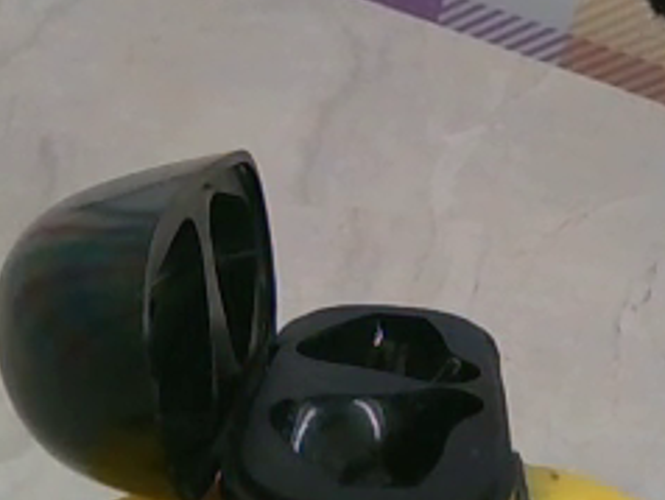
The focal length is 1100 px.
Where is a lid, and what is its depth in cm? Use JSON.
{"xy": [132, 308], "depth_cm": 6.8}
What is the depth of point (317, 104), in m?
0.591
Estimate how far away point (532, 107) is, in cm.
62.9
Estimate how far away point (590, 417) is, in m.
0.439
